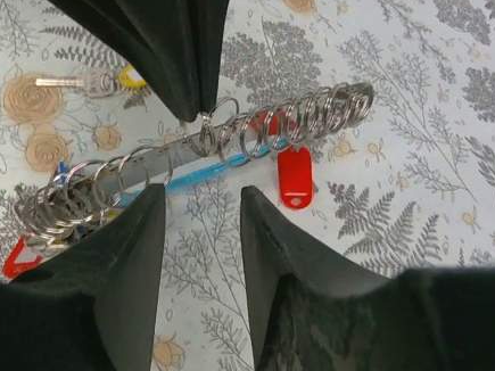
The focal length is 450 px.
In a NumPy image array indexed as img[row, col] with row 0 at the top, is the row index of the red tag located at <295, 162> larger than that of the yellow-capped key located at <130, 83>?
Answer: Yes
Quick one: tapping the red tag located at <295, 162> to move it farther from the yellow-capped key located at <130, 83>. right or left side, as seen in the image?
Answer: Left
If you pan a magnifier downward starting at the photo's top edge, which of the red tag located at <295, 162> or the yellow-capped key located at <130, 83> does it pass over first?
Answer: The yellow-capped key
